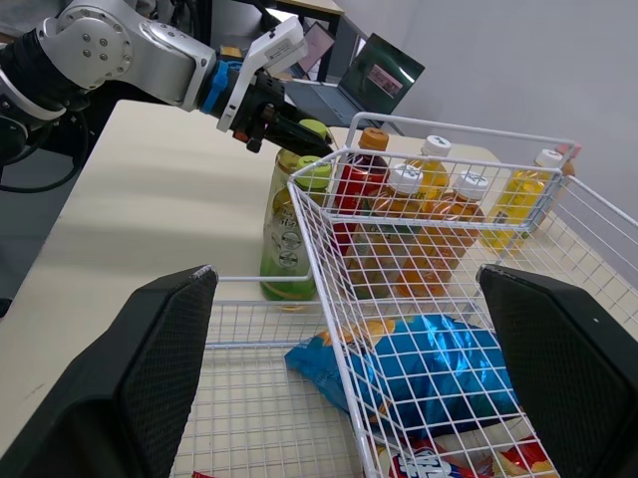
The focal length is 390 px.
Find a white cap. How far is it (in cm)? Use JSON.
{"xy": [471, 184], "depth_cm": 36.0}
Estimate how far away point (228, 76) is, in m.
0.327
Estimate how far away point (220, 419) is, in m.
0.286
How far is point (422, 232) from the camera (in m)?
0.344
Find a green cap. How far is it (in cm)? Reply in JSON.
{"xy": [317, 178], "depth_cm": 26.3}
